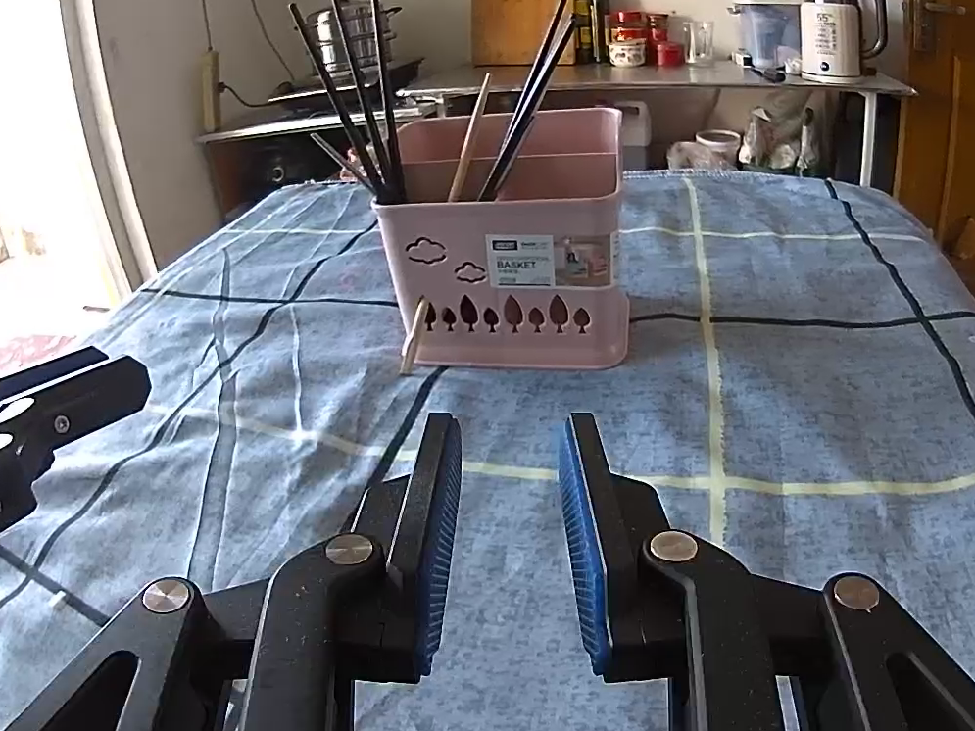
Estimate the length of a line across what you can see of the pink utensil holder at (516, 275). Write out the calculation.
Real size ≈ 17.1 cm
Opposite edges: (496, 115), (506, 365)
Size in the image = √((506 − 496)² + (365 − 115)²) = 250 px
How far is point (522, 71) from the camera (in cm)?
156.9
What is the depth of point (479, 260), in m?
0.356
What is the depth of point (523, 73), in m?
1.531
